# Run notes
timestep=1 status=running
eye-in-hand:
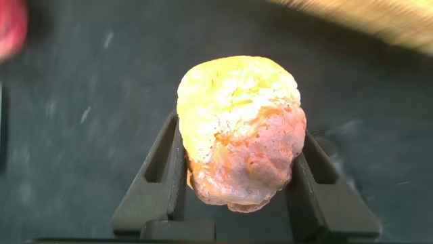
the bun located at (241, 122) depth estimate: 7.5 cm
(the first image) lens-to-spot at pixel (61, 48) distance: 18.2 cm
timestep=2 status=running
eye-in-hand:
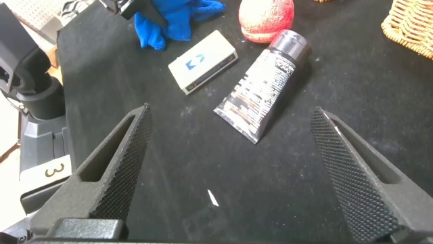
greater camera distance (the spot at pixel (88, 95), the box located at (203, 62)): the spot at pixel (88, 95)
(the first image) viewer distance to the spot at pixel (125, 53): 18.3 cm
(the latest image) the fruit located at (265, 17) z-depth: 27.1 cm
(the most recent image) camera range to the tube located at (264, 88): 25.3 cm
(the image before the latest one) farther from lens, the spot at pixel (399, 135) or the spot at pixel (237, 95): the spot at pixel (399, 135)
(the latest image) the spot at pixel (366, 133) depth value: 21.6 cm
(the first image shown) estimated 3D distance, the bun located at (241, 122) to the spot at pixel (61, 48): 18.6 cm
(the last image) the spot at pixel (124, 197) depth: 8.8 cm
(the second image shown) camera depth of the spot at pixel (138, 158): 10.5 cm
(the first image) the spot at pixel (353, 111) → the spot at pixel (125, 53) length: 20.5 cm
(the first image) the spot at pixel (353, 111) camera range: 19.6 cm
